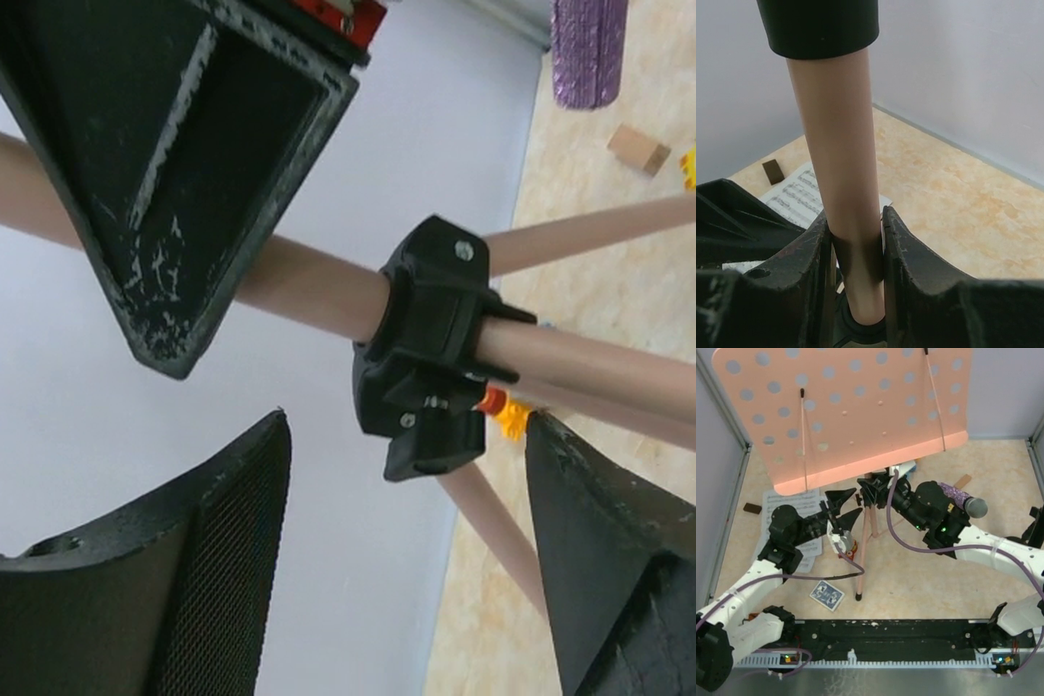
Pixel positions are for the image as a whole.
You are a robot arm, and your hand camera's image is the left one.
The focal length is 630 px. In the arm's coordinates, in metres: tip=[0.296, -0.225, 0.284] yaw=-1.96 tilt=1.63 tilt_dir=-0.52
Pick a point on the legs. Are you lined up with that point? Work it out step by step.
Legs: pixel (656, 217)
Spot straight below the gripper: (428, 435)
Offset right in the picture ~ 0.034 m
Offset up in the picture ~ 0.111 m
Picture right, in the arm's axes = (cos(yaw), sin(yaw)) = (cos(-1.96), sin(-1.96)) = (-0.379, -0.925)
Picture up, in the arm's axes = (-sin(yaw), cos(yaw)) = (0.925, -0.379)
Move = offset right * picture right + offset up * picture up = 0.034 * (-0.379, -0.925) + 0.111 * (0.925, -0.379) = (0.090, -0.074) m
Goal = tip + move = (0.296, -0.225) + (0.090, -0.074) = (0.386, -0.299) m
Distance to move = sqrt(0.090**2 + (-0.074)**2) = 0.117 m
Lined up (within 0.02 m)? 0.117 >= 0.02, so no
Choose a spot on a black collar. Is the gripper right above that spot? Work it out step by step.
Black collar: pixel (429, 341)
Spot straight below the gripper: (428, 435)
Offset right in the picture ~ 0.021 m
Offset up in the picture ~ 0.007 m
Picture right, in the arm's axes = (cos(yaw), sin(yaw)) = (cos(-1.96), sin(-1.96)) = (-0.379, -0.925)
Picture up, in the arm's axes = (-sin(yaw), cos(yaw)) = (0.925, -0.379)
Move = offset right * picture right + offset up * picture up = 0.021 * (-0.379, -0.925) + 0.007 * (0.925, -0.379) = (-0.001, -0.022) m
Goal = tip + move = (0.296, -0.225) + (-0.001, -0.022) = (0.295, -0.247) m
Distance to move = sqrt((-0.001)**2 + (-0.022)**2) = 0.022 m
Lined up (within 0.02 m)? 0.022 >= 0.02, so no
